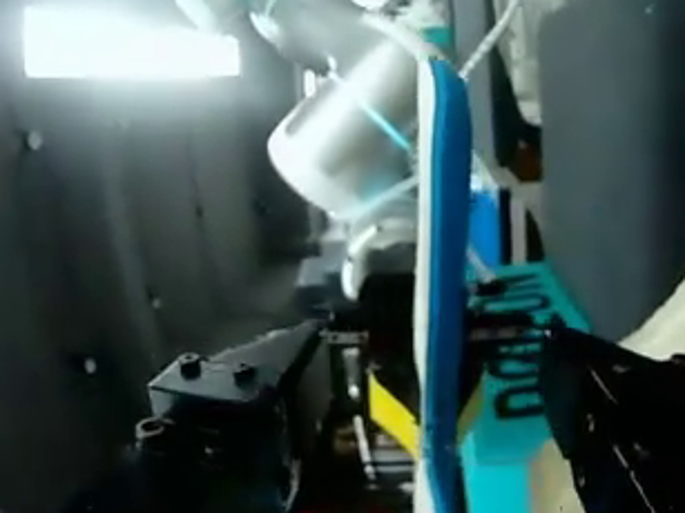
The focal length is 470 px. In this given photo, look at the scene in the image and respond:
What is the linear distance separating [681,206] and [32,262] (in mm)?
3302

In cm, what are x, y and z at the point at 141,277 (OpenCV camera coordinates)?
(-169.8, 24.0, 374.6)

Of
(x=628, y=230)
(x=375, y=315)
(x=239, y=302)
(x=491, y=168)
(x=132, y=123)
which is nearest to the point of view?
(x=375, y=315)

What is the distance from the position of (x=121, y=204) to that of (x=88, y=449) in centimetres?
196.2

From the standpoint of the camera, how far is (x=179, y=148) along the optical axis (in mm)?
4105

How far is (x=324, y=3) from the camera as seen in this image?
44.0 centimetres

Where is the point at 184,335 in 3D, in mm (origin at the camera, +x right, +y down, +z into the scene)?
(-1540, 805, 4373)

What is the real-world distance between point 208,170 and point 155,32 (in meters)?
2.166

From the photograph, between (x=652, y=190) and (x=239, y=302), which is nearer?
(x=652, y=190)

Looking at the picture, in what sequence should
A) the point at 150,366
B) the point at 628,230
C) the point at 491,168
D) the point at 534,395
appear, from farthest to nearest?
the point at 150,366 → the point at 491,168 → the point at 534,395 → the point at 628,230

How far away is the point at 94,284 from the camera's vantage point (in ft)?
10.602

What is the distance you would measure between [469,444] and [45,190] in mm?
3166

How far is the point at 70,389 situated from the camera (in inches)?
117.35

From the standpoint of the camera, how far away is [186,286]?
4422mm

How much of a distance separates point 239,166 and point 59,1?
3.105 m

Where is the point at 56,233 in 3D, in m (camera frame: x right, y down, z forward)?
(-1.984, -0.053, 2.835)

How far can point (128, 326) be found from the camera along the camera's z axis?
3.611m

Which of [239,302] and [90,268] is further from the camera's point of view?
[239,302]

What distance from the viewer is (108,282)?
3.373 m

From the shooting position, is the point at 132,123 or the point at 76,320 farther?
the point at 132,123

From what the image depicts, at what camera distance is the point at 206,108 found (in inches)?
174.96

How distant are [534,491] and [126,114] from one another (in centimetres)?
380.7

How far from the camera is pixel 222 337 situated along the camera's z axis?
4.867 meters
